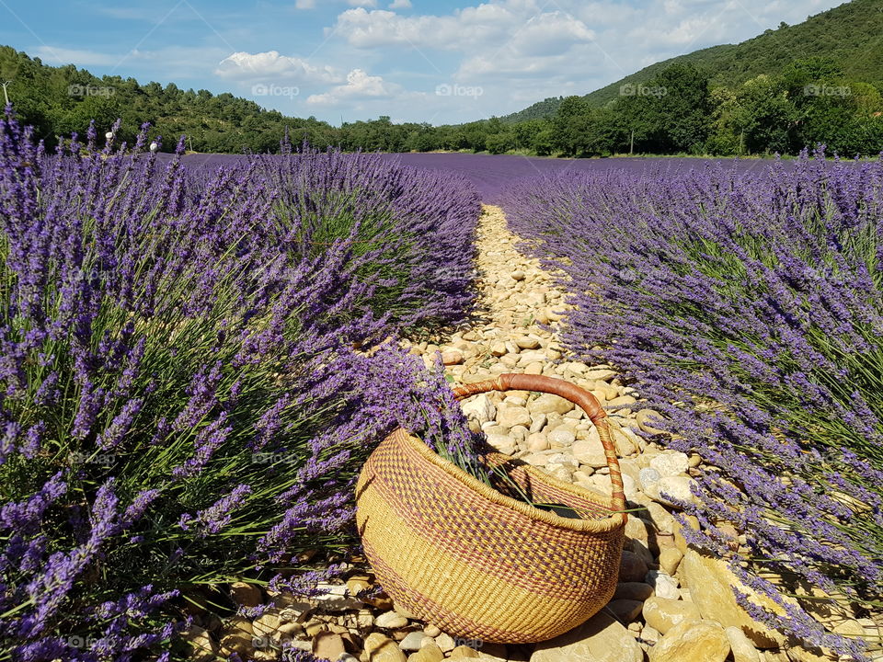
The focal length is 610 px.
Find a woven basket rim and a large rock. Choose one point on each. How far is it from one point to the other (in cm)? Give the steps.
Woven basket rim: at (520, 505), depth ≈ 78.7 cm
Large rock: at (723, 599), depth ≈ 92.0 cm
Difference in the image plane ≈ 37.2 cm
Depth difference = 92.0 − 78.7 = 13.3 cm
Total distance = √(difference in the image plane² + depth difference²) = √(37.2² + 13.3²) = 39.5 cm
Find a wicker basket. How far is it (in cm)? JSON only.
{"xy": [491, 534], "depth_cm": 79.9}
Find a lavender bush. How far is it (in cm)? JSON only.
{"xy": [384, 228], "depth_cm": 233.1}
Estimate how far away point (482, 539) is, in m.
0.801
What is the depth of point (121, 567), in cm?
74.4
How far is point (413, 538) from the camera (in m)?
0.845
